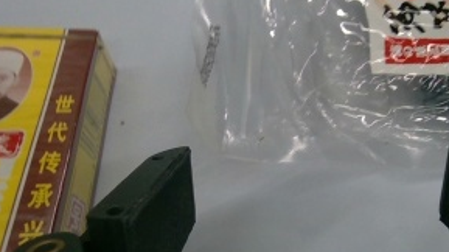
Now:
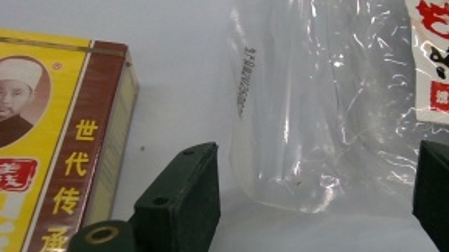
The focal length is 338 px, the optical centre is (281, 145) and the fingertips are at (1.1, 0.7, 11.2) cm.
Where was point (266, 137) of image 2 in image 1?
[230, 100]
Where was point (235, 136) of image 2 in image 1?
[202, 103]
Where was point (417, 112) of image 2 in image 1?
[371, 66]
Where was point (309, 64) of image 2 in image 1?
[267, 33]
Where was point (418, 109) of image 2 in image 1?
[373, 63]
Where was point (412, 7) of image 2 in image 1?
out of view
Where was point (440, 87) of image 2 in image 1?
[393, 42]
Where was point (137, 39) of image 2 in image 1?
[111, 29]
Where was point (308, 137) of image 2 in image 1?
[269, 98]
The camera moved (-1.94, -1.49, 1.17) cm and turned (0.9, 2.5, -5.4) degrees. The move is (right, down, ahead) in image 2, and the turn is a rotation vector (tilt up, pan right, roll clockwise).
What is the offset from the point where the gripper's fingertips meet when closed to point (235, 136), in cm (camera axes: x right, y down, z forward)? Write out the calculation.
In image 1: (202, 103)
Lens distortion: small
With the camera's turn undone = (202, 103) rotated by (-0.9, -2.5, 5.4) degrees = (191, 100)
Disparity in x = 191 − 235 = -44 px
Pixels from centre = 191 − 281 = -90 px
Depth = (focal length × move right − pixels from centre × move ahead) ÷ disparity = (338 × (-1.94) − (-90) × 1.17) ÷ (-44) = (-655.72 − (-105.3)) ÷ (-44) = -550.42 ÷ (-44) = 12.5 cm
Right of the camera = (x − centre x) × depth ÷ focal length = (235 − 281) × 12.5 ÷ 338 = -1.7 cm
Down from the camera = (y − centre y) × depth ÷ focal length = (136 − 145) × 12.5 ÷ 338 = -0.3 cm
Offset = (right, down, depth) − fingertips = (-1.7, -0.3, 12.5) − (1.1, 0.7, 11.2) = (-2.8, -1.0, 1.3) cm
If I closed now, would that point be between the fingertips? maybe
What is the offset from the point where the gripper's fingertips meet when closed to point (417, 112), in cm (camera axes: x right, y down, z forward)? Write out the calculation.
In image 1: (371, 66)
Lens distortion: small
With the camera's turn undone = (371, 66) rotated by (-0.9, -2.5, 5.4) degrees = (362, 80)
Disparity in x = 362 − 417 = -55 px
Pixels from centre = 362 − 281 = 81 px
Depth = (focal length × move right − pixels from centre × move ahead) ÷ disparity = (338 × (-1.94) − 81 × 1.17) ÷ (-55) = (-655.72 − 94.77) ÷ (-55) = -750.49 ÷ (-55) = 13.6 cm
Right of the camera = (x − centre x) × depth ÷ focal length = (417 − 281) × 13.6 ÷ 338 = 5.5 cm
Down from the camera = (y − centre y) × depth ÷ focal length = (112 − 145) × 13.6 ÷ 338 = -1.3 cm
Offset = (right, down, depth) − fingertips = (5.5, -1.3, 13.6) − (1.1, 0.7, 11.2) = (4.4, -2.0, 2.4) cm
If I closed now, would that point be between the fingertips? no
